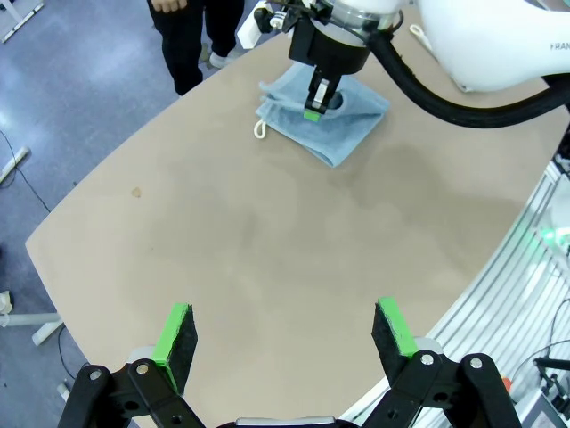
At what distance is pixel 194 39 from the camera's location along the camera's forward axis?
1.01 m

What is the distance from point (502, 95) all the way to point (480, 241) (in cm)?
36.3

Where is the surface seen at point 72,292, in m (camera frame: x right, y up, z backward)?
(-0.370, -0.126, -0.473)

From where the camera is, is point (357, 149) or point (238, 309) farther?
point (357, 149)

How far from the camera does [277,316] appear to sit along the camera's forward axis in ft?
1.56

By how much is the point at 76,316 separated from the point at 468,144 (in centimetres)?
79.2

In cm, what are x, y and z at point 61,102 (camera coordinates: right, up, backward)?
(-135.4, 71.8, -155.2)

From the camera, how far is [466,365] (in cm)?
8.4

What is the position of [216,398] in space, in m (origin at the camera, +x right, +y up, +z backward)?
(-0.104, -0.277, -0.444)

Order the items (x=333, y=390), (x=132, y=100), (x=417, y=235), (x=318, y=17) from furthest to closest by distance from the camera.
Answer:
(x=132, y=100), (x=417, y=235), (x=333, y=390), (x=318, y=17)

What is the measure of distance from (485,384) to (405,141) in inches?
20.95

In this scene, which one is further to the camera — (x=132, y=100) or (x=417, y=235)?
(x=132, y=100)

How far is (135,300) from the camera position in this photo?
47.5cm

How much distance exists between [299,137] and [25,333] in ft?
5.70

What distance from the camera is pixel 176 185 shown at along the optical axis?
0.52 metres

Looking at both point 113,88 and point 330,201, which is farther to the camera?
point 113,88

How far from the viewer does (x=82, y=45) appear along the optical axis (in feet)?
5.43

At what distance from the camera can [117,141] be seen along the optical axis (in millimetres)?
1490

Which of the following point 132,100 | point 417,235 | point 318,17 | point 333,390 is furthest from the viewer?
point 132,100

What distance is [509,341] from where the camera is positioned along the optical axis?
59.3 centimetres

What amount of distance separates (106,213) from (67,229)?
0.297 ft

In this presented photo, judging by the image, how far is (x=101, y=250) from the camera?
1.611 ft

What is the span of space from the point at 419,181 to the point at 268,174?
0.856 feet
